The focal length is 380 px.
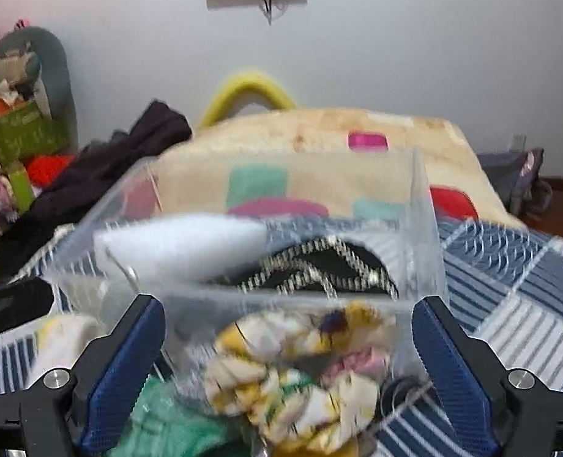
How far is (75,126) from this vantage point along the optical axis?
1.696 meters

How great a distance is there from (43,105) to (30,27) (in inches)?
16.76

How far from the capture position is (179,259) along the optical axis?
235mm

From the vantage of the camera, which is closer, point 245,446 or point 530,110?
point 245,446

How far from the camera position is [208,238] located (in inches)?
9.90

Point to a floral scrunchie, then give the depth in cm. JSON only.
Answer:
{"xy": [291, 382], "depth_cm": 16.0}

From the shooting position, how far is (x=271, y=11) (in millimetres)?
1350

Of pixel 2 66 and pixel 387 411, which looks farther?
pixel 2 66

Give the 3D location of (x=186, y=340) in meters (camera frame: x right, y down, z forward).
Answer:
(-0.061, 0.072, 0.230)

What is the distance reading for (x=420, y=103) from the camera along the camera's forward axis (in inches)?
59.19

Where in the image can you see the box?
(420, 216)

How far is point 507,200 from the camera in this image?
1384 millimetres

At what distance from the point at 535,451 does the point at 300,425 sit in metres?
0.114

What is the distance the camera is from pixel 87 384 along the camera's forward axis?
7.2cm

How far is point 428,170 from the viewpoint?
675mm

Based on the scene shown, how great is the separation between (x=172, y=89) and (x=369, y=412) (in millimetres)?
1661

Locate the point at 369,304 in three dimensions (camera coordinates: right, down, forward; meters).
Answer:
(0.040, 0.035, 0.168)

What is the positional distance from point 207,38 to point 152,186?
1.337 metres

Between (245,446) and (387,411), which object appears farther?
(387,411)
